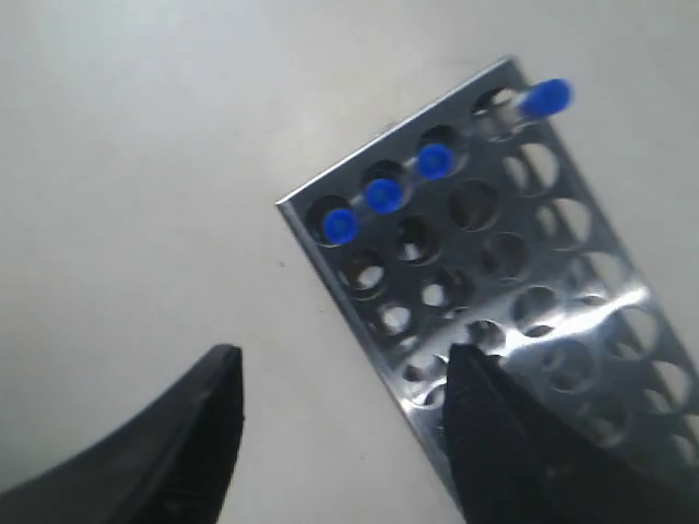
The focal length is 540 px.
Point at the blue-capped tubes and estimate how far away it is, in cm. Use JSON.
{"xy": [382, 195], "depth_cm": 18.4}
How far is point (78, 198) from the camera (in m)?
0.31
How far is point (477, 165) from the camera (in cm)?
21.7
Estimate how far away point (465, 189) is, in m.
0.22
